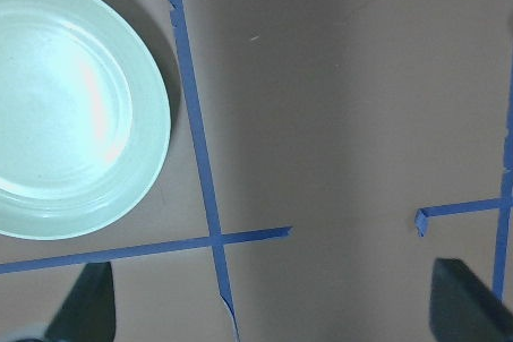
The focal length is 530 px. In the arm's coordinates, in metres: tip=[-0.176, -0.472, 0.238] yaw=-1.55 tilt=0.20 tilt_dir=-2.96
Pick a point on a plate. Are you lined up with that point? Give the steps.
Plate: at (24, 100)
Going straight down, the gripper lands at: (244, 69)
Gap right in the picture ≈ -0.158 m
Gap up in the picture ≈ -0.016 m
Picture right, in the arm's axes = (cos(yaw), sin(yaw)) = (cos(-1.55), sin(-1.55)) = (0.021, -1.000)
Picture up, in the arm's axes = (-sin(yaw), cos(yaw)) = (1.000, 0.021)
Move = gap right × picture right + gap up × picture up = -0.158 × (0.021, -1.000) + (-0.016) × (1.000, 0.021) = (-0.019, 0.158) m
Goal = tip + move = (-0.176, -0.472) + (-0.019, 0.158) = (-0.195, -0.314) m
Distance to move = √((-0.019)² + 0.158²) = 0.159 m
Lined up (within 0.02 m)? 0.159 ≥ 0.02, so no
